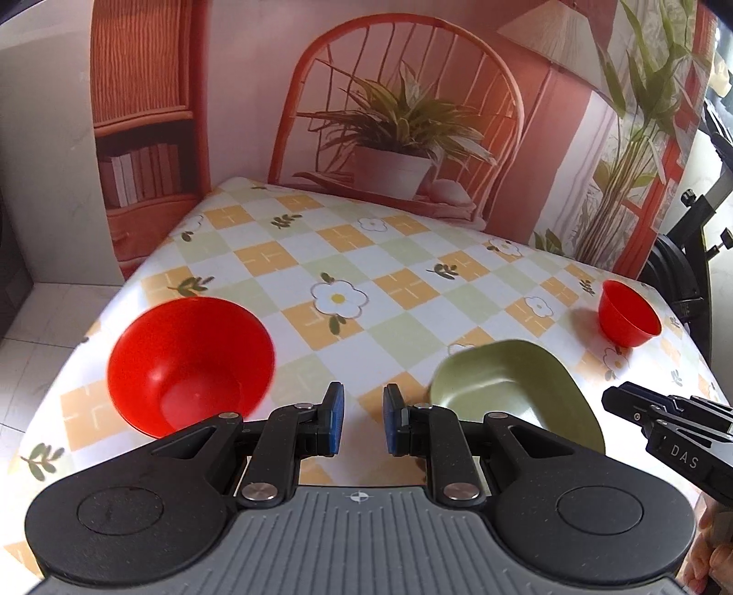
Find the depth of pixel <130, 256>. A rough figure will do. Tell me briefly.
It's roughly 58 centimetres from the lens.

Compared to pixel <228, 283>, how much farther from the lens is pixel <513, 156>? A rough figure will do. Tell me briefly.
Roughly 22 centimetres.

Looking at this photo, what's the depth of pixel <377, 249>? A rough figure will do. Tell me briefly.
It's about 43 centimetres away.

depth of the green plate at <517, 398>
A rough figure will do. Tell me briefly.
The green plate at <517, 398> sits about 27 centimetres away.

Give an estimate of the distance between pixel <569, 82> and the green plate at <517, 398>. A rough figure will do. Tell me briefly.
It's about 56 centimetres.

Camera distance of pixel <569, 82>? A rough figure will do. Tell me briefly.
Depth: 42 centimetres.

